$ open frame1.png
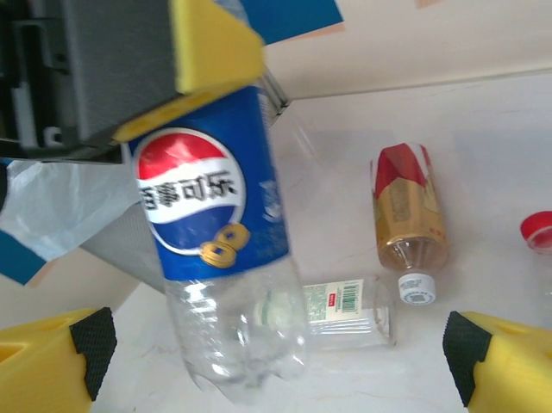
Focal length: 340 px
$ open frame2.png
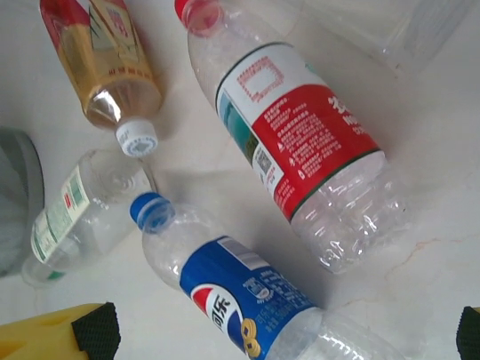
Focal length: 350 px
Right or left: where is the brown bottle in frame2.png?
Left.

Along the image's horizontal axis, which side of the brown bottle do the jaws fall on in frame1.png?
Left.

